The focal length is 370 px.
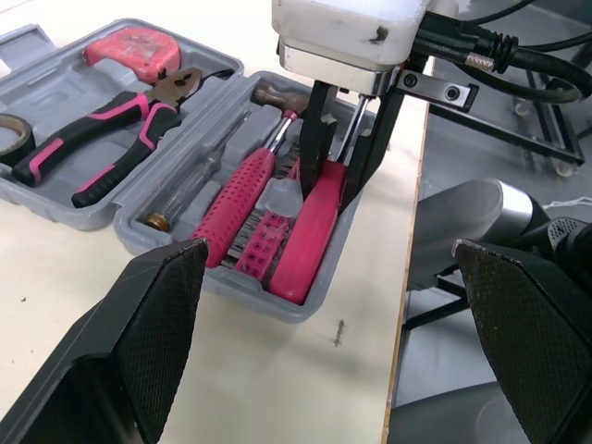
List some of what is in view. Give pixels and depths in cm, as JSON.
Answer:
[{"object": "hammer", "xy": [240, 199], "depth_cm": 21.8}, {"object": "tape roll", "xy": [12, 139], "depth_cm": 21.7}]

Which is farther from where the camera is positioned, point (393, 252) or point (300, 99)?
point (300, 99)

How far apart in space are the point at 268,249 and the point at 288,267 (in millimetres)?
16

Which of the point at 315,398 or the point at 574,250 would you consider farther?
the point at 574,250

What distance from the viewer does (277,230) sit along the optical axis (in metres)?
0.211

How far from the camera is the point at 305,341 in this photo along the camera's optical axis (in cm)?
18.8

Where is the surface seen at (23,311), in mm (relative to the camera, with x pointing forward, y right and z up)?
(166, -127, -41)

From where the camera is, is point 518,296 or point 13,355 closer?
point 518,296

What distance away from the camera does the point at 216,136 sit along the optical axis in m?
0.251

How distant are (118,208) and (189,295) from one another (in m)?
0.144

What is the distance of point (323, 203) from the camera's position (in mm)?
223

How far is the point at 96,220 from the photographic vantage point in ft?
0.646

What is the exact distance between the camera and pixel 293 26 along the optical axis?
115 mm

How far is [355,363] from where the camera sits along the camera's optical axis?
0.187m

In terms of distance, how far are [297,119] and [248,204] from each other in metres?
0.099

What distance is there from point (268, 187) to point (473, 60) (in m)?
0.132

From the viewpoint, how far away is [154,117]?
0.248 metres

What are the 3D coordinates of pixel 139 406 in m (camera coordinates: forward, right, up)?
(0.061, -0.027, -0.032)
